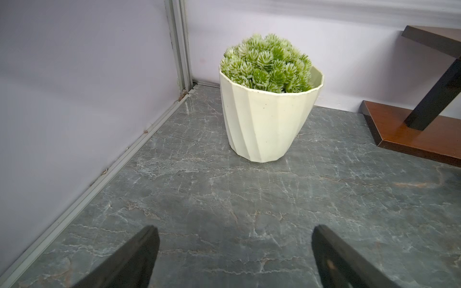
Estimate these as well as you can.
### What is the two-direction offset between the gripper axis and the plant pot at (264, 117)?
Right by 38 mm and up by 28 mm

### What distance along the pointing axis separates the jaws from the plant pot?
116 mm

